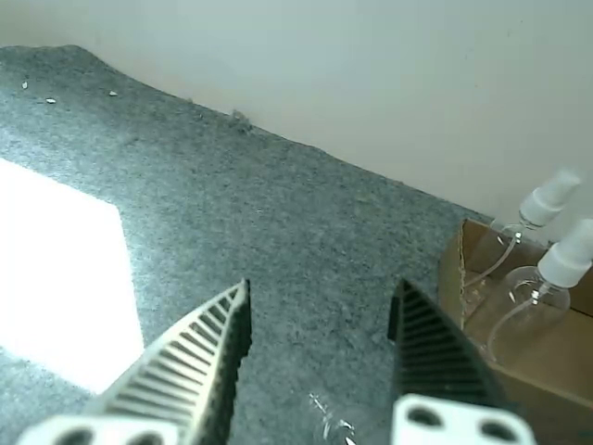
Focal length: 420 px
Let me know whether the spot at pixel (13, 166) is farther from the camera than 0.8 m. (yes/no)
no
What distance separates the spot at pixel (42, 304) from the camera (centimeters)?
33.2 cm
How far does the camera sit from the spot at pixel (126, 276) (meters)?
0.378 m
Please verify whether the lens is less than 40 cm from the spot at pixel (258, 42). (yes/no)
no
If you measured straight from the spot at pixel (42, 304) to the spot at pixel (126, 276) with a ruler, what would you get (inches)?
2.7 in
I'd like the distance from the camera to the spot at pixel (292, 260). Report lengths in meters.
0.436 m
